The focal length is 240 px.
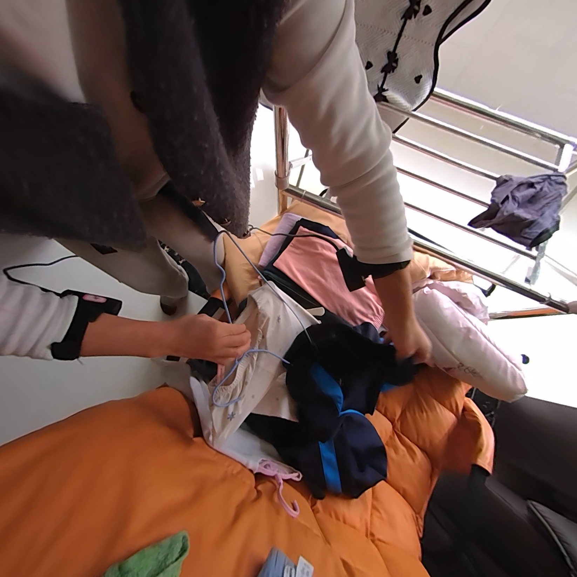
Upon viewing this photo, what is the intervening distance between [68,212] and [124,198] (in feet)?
0.157

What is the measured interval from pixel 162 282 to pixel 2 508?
2.241 feet

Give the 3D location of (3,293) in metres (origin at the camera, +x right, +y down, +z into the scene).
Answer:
(-0.310, 0.005, 0.267)

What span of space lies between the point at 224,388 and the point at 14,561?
10.58 inches

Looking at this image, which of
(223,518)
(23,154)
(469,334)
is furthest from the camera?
(469,334)

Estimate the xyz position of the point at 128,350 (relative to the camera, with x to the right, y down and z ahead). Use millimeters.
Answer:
(-226, 88, 345)

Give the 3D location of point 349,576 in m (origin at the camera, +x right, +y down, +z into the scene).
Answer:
(0.104, 0.494, 0.419)

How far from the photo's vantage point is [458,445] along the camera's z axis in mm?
803

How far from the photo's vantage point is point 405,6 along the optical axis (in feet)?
2.311

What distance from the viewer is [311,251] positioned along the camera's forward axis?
27.64 inches

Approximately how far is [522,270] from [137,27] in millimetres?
1104

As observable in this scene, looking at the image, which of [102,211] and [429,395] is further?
[429,395]

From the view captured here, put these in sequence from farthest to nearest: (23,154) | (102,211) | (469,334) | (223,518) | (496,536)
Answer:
(496,536) > (469,334) > (223,518) > (102,211) > (23,154)

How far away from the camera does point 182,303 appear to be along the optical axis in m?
1.205

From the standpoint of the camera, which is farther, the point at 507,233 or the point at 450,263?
the point at 507,233

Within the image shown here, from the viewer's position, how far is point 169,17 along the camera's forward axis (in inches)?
5.50

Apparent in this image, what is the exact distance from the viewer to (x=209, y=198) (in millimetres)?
273

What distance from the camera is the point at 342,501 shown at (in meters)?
0.662

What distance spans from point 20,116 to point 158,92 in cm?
8.2

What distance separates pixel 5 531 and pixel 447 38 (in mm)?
1382

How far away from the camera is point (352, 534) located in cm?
58.7

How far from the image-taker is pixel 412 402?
0.808m

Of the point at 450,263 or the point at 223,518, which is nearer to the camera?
the point at 223,518
